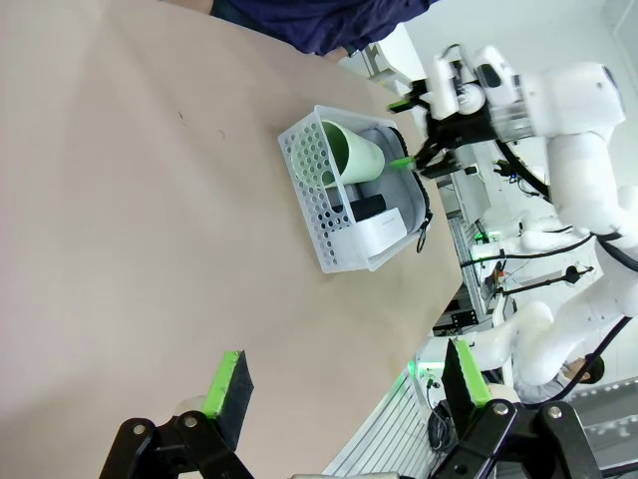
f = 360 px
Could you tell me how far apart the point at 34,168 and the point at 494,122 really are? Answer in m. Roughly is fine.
0.48m
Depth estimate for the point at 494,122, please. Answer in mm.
393mm
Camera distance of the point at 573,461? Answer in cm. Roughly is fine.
6cm
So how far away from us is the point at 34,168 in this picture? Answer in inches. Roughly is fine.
8in
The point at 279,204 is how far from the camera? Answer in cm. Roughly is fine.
44cm
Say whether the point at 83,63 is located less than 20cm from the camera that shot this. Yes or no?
no
